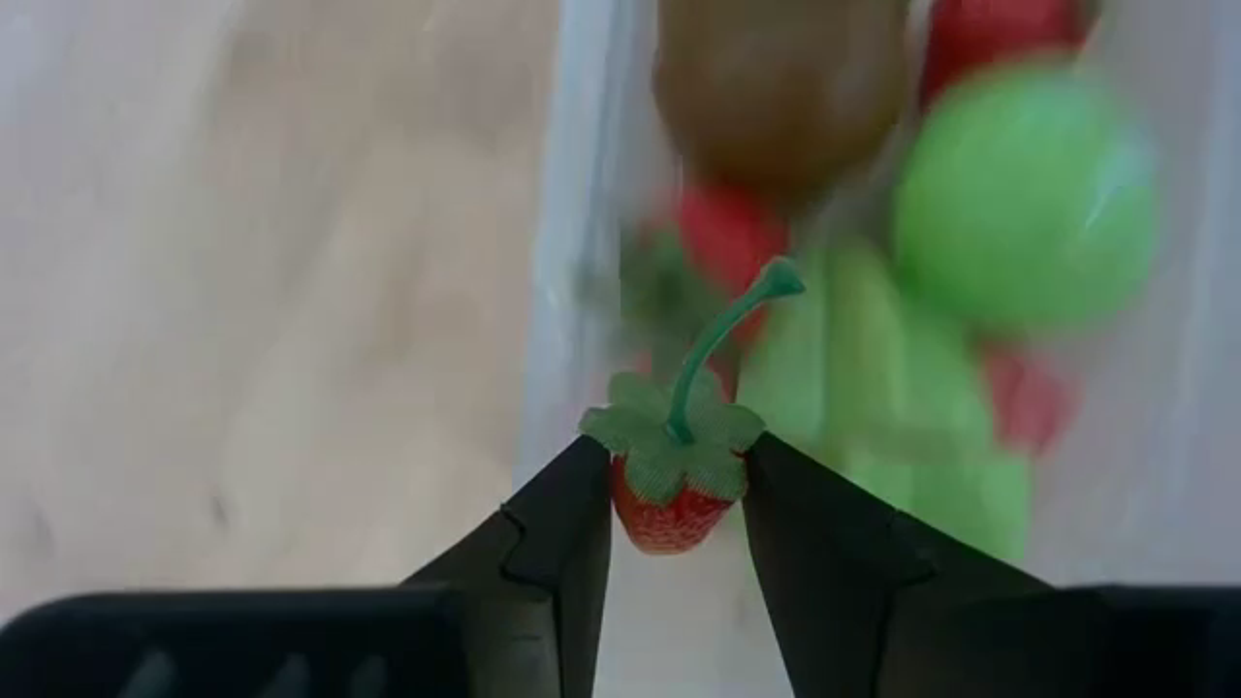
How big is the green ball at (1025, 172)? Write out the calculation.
Real size: about 4.8 cm
Endpoints: (1025, 66), (1025, 330)
Size in pixels = 330 - 66 = 264 px
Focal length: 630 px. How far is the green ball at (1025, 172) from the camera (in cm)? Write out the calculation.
Distance from the camera = focal length * real size / size in pixels = 630 * 4.8 / 264 = 11.5 cm
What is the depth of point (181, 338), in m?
0.167
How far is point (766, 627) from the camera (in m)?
0.155
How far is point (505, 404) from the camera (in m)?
0.160
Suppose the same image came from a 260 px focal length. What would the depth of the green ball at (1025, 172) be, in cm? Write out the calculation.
Distance from the camera = focal length * real size / size in pixels = 260 * 4.8 / 264 = 4.7 cm
